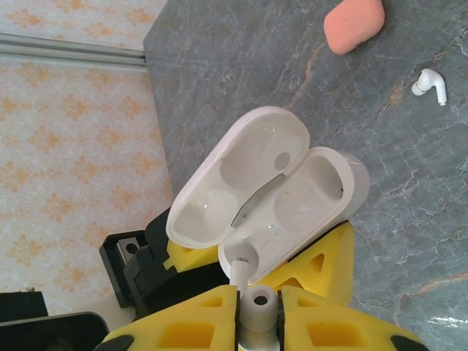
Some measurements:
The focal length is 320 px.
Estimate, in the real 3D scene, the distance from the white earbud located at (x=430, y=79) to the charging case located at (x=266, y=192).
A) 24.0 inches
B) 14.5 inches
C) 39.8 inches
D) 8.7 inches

D

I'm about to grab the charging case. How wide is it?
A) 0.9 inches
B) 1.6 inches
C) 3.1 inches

B

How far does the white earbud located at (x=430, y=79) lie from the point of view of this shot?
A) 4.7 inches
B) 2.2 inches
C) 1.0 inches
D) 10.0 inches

D

